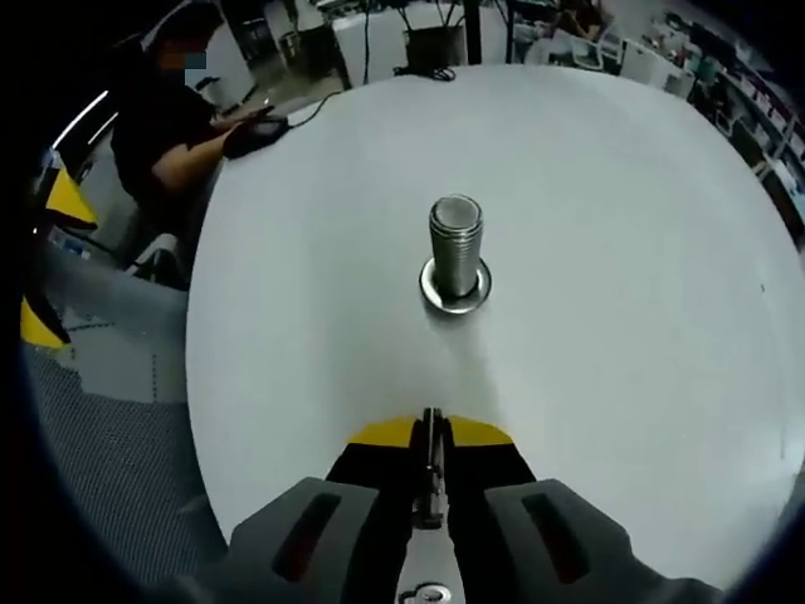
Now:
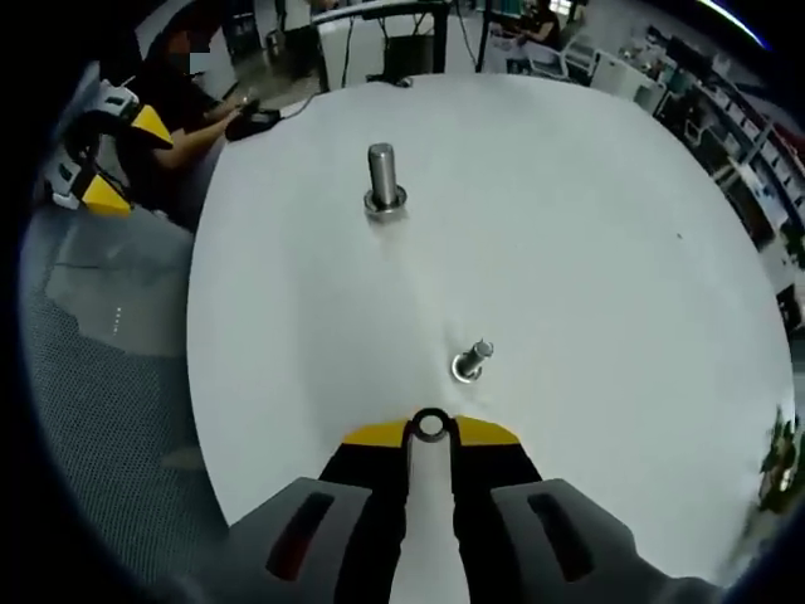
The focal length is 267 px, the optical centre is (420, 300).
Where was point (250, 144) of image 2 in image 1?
[253, 160]
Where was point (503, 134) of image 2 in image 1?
[586, 150]
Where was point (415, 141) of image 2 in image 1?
[477, 160]
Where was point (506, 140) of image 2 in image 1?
[592, 160]
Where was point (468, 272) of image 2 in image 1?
[572, 400]
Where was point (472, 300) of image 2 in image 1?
[573, 441]
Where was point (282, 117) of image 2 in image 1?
[290, 126]
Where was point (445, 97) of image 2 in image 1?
[500, 94]
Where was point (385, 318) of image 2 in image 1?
hidden
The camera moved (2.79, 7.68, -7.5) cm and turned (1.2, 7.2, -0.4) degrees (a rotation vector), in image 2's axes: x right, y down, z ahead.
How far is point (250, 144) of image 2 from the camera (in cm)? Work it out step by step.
Match in image 1: (253, 160)
Lens distortion: too large to triangulate
Estimated depth ≈ 29.8 cm
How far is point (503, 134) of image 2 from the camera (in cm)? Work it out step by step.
Match in image 1: (586, 150)
Lens distortion: too large to triangulate
Estimated depth ≈ 28.5 cm
